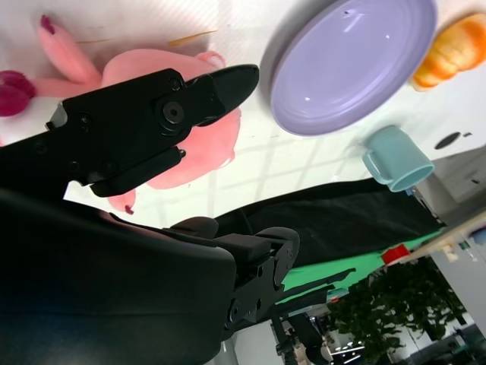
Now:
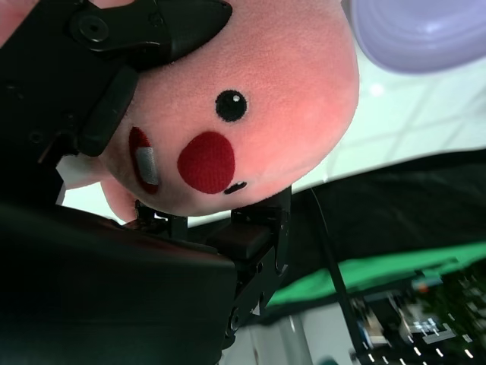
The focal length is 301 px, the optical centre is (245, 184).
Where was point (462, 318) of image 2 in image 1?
[371, 334]
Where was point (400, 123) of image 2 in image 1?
[304, 162]
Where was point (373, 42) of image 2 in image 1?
[283, 118]
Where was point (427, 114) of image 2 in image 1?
[320, 157]
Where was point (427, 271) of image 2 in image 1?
[337, 283]
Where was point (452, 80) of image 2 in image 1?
[331, 137]
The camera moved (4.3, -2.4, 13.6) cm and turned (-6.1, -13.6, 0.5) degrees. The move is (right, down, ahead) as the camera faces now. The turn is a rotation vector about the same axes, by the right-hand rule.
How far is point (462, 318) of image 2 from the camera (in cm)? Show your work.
Match in image 1: (371, 334)
Lens distortion: small
Corrected for the turn = (371, 334) rotated by (6.1, 13.6, -0.5) degrees = (458, 312)
Parallax in y = 312 - 318 = -6 px, too small to triangulate
Depth by eye ≈ 377.0 cm
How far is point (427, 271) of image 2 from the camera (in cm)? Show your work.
Match in image 1: (337, 283)
Lens distortion: small
Corrected for the turn = (337, 283) rotated by (6.1, 13.6, -0.5) degrees = (419, 256)
Parallax in y = 256 - 271 = -15 px
Pixels from centre = 256 - 184 = 72 px
Depth = (focal length × move down - pixels from centre × move ahead) / parallax = (301 × (-2.4) - 72 × 13.6) / (-15) = (-722.4 - 979.2) / (-15) = -1701.6 / (-15) = 113.4 cm
